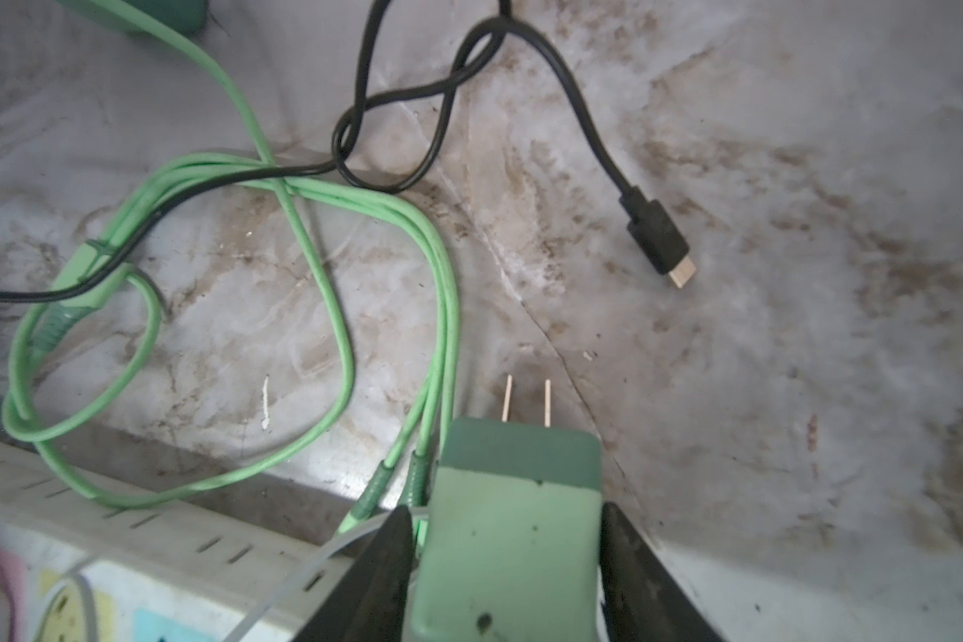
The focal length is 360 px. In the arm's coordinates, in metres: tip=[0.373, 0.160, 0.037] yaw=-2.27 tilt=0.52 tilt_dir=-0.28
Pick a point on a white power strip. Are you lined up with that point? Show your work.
White power strip: at (180, 567)
Spot straight below the gripper: (507, 524)
Error right in the image ≈ -0.104 m
Error up in the image ≈ -0.024 m
Image right, in the arm's axes = (cos(yaw), sin(yaw)) = (cos(-2.27), sin(-2.27)) = (-0.644, -0.765)
Image up, in the arm's axes = (-sin(yaw), cos(yaw)) = (0.765, -0.644)
Move = error right * image right + error up * image up = -0.104 * (-0.644, -0.765) + (-0.024) * (0.765, -0.644) = (0.049, 0.095) m
New position = tip + move = (0.373, 0.160) + (0.049, 0.095) = (0.422, 0.255) m
Length of the move = sqrt(0.049^2 + 0.095^2) = 0.107 m
Lined up (within 0.02 m)? 0.107 >= 0.02, so no
